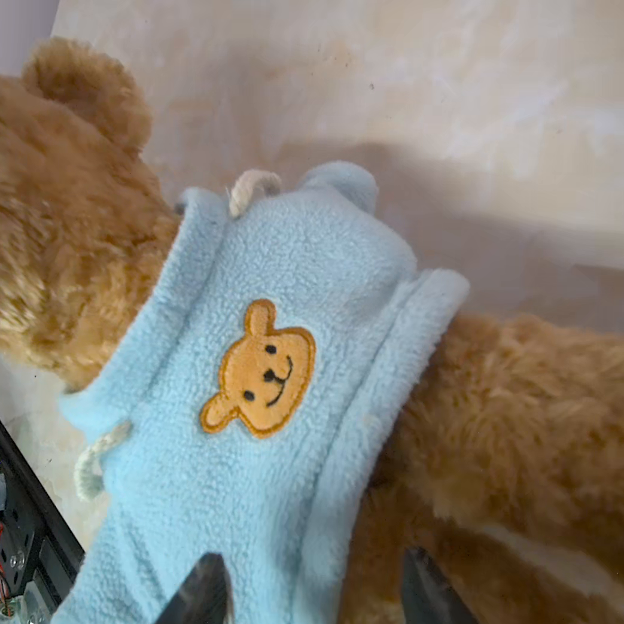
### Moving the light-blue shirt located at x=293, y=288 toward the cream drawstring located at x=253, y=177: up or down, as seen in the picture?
up

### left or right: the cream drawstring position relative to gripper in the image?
left

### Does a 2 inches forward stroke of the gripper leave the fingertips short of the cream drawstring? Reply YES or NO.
YES

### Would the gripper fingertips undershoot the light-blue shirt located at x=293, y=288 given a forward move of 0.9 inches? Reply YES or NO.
YES

